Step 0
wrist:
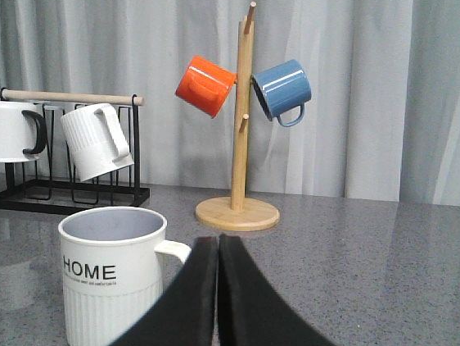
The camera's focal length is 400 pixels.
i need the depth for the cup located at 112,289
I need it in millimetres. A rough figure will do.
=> 288 millimeters
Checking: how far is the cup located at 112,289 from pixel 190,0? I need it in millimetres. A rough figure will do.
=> 612 millimeters
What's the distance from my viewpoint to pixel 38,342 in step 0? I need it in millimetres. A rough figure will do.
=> 319 millimeters
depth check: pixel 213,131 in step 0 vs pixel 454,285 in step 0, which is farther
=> Pixel 213,131 in step 0
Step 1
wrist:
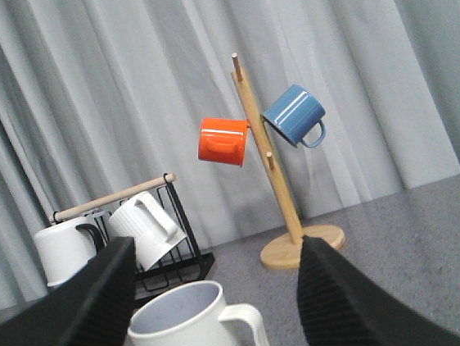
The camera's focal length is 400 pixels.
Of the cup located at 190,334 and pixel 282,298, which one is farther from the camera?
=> Pixel 282,298
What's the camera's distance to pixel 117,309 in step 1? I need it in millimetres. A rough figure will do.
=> 96 millimeters
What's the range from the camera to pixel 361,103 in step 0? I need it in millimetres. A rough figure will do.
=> 732 millimeters
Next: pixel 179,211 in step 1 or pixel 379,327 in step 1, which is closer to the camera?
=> Pixel 379,327 in step 1
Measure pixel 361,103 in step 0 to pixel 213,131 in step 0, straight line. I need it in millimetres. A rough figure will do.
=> 276 millimeters
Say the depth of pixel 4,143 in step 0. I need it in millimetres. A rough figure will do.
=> 598 millimeters
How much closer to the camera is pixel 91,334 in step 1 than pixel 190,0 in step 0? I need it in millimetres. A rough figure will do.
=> 671 millimeters
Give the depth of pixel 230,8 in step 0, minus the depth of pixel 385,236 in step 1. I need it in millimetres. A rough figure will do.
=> 151 millimeters
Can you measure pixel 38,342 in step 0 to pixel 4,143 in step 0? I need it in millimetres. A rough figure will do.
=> 381 millimeters
